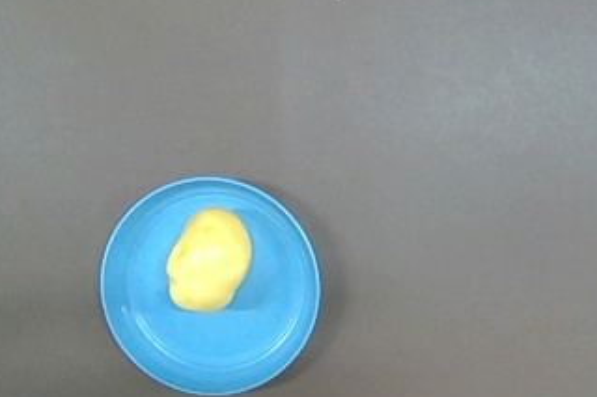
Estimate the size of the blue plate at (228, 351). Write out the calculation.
Physical span ≈ 19.7 cm
Edges: (101, 286), (319, 286)
Apparent span = 319 - 101 = 218 px
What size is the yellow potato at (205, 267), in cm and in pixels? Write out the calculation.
Physical span ≈ 9.1 cm
Edges: (186, 307), (234, 212)
Apparent span = √((234 - 186)² + (307 - 212)²) = 106 px
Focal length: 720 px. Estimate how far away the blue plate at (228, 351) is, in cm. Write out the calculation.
Distance from the camera = focal length · physical span / apparent span = 720 · 19.7 / 218 = 65.1 cm
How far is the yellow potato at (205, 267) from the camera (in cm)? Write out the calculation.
Distance from the camera = focal length · physical span / apparent span = 720 · 9.1 / 106 = 61.8 cm
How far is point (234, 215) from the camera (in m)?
0.637
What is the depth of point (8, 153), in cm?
66.3
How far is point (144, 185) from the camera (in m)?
0.664
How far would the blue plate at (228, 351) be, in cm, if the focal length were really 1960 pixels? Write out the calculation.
Distance from the camera = focal length · physical span / apparent span = 1960 · 19.7 / 218 = 177.1 cm
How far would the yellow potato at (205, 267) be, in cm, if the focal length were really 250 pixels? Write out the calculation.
Distance from the camera = focal length · physical span / apparent span = 250 · 9.1 / 106 = 21.5 cm
